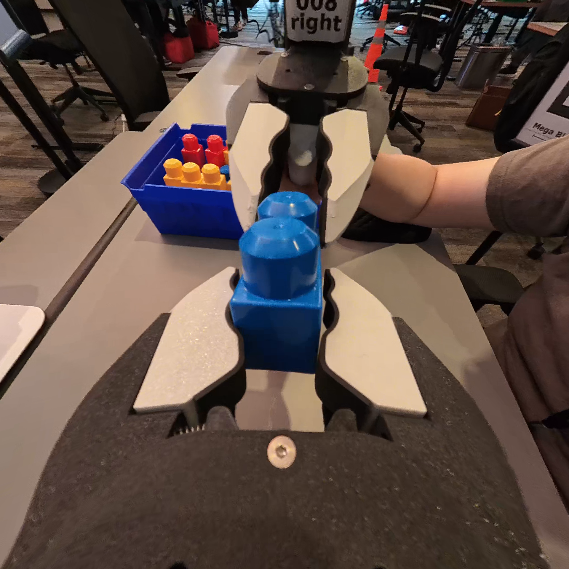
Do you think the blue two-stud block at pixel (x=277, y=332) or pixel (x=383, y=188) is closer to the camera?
blue two-stud block at pixel (x=277, y=332)
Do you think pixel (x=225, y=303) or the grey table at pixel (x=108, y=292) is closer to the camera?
pixel (x=225, y=303)
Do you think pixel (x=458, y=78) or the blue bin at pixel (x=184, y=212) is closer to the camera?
blue bin at pixel (x=184, y=212)
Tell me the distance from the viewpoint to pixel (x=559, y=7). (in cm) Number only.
268.6
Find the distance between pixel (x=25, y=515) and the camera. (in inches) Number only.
8.2
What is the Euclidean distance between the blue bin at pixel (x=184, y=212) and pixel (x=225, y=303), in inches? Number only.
12.8
